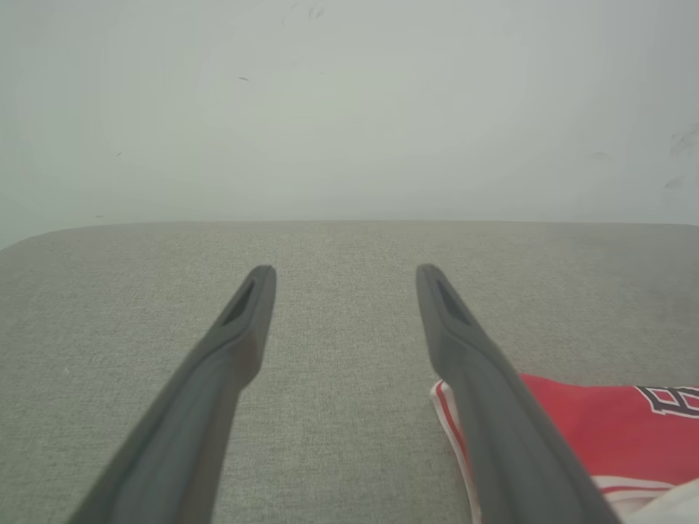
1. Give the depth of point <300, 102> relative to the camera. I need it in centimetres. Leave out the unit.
56.1
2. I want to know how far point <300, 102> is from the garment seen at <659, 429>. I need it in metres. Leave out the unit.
0.570
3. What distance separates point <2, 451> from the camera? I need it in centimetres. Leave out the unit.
20.5
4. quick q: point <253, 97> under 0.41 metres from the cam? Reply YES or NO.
NO
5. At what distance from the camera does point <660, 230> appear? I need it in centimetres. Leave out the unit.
49.3
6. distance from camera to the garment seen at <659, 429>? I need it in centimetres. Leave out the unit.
22.3
